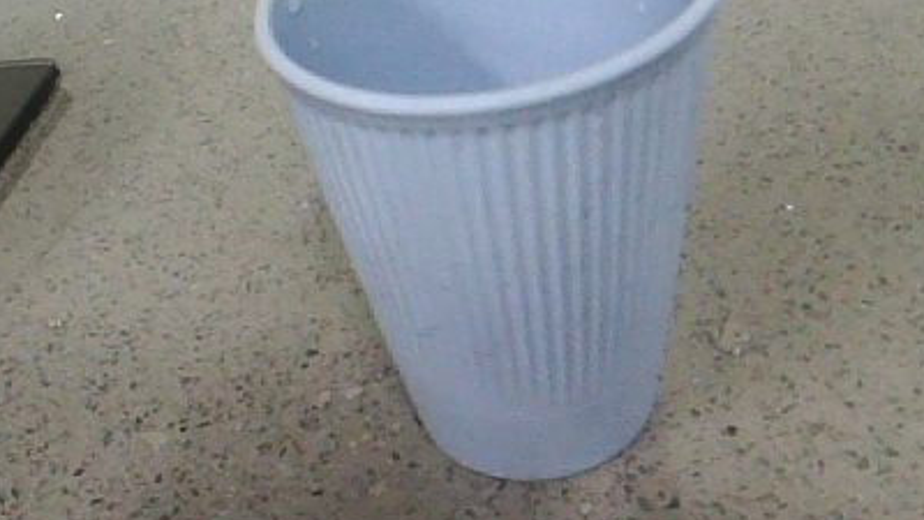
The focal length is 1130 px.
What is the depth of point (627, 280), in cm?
20.4
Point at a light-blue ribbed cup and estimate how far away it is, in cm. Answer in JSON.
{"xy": [486, 47], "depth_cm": 24.3}
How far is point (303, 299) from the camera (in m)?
0.308
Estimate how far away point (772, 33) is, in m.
0.366
